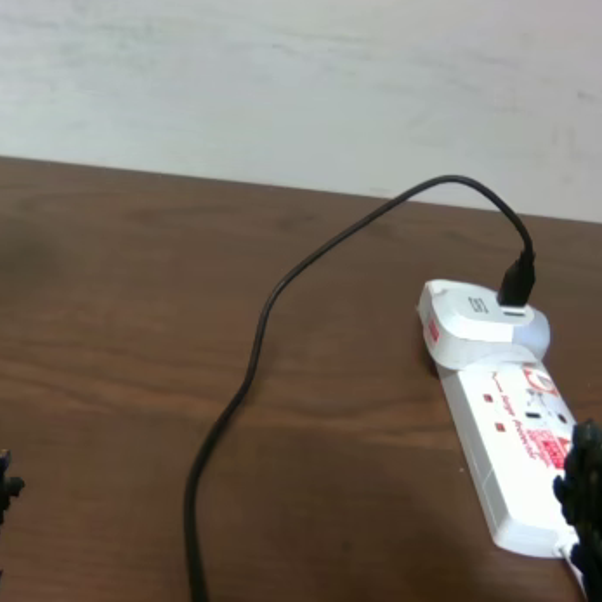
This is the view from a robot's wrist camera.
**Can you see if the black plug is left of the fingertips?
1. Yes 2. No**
2.

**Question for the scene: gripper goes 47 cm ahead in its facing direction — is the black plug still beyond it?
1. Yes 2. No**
2.

